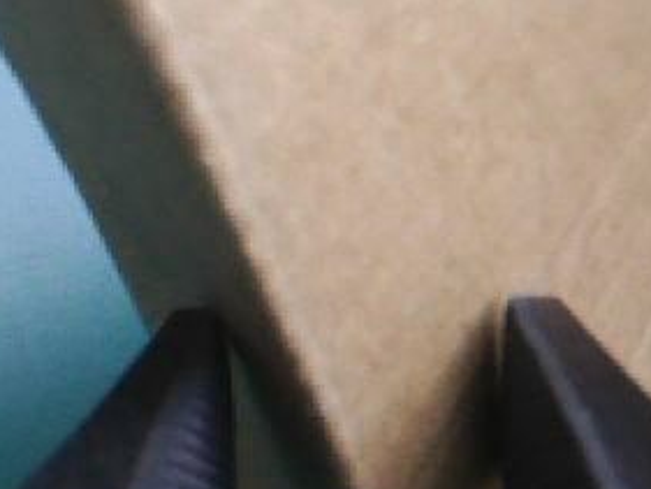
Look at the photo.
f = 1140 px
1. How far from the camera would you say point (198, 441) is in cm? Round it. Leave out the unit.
10
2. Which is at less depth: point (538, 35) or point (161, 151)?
point (161, 151)
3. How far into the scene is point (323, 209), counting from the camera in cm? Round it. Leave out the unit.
11
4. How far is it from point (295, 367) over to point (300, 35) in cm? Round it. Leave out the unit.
3
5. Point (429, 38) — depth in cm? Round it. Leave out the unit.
12
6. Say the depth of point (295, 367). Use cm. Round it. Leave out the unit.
11
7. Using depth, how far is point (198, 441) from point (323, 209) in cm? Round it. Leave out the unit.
2
